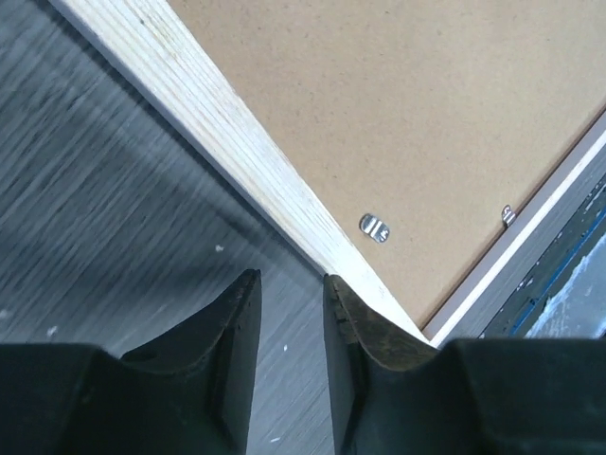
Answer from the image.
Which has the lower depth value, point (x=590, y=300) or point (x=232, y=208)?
point (x=232, y=208)

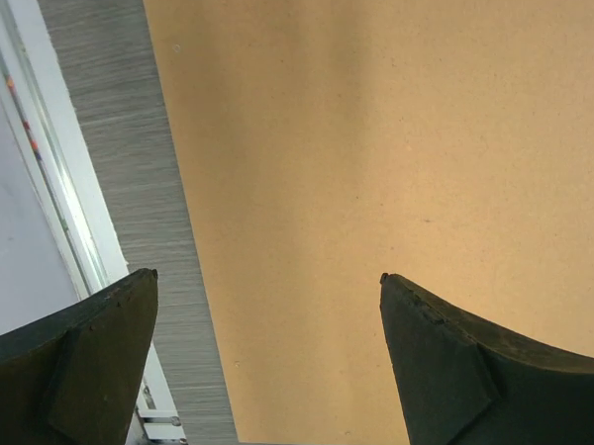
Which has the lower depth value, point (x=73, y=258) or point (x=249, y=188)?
point (x=249, y=188)

